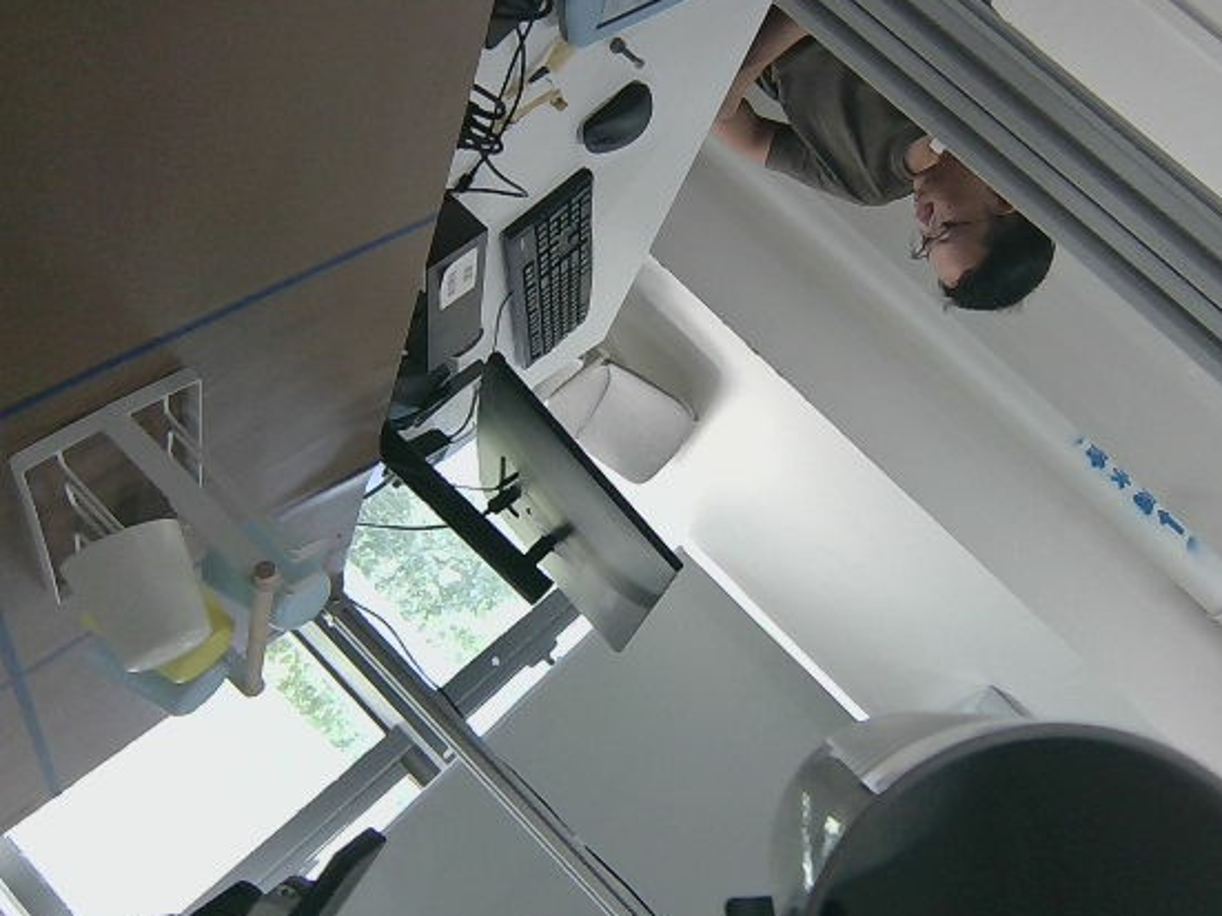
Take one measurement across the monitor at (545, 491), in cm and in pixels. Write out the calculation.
Real span ≈ 31.8 cm
Endpoints: (477, 413), (649, 611)
Span in pixels = √((649 − 477)² + (611 − 413)²) = 262 px
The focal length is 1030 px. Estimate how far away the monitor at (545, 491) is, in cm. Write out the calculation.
Depth = focal length × real span / span in pixels = 1030 × 31.8 / 262 = 125.0 cm
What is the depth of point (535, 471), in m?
1.214
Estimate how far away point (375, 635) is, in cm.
141.6
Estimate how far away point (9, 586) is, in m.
0.790
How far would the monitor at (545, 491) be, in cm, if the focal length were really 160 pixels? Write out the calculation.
Depth = focal length × real span / span in pixels = 160 × 31.8 / 262 = 19.4 cm
